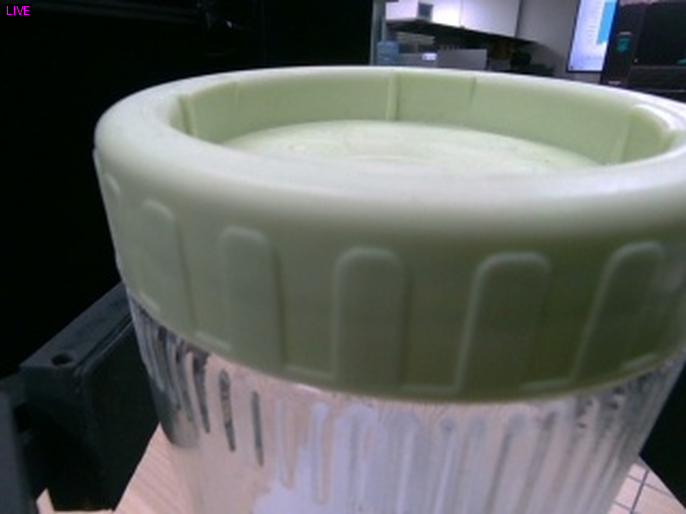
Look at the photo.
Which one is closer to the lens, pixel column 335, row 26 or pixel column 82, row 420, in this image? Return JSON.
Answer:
{"result": "pixel column 82, row 420"}
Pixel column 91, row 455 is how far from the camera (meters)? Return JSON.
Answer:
{"result_m": 0.07}
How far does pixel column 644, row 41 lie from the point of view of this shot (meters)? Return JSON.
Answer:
{"result_m": 1.44}
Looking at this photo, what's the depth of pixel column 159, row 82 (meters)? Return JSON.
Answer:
{"result_m": 1.23}
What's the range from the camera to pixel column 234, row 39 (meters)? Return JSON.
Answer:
{"result_m": 1.34}
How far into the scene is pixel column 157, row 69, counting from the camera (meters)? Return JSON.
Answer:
{"result_m": 1.22}
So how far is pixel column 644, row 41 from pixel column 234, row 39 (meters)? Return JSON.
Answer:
{"result_m": 1.24}
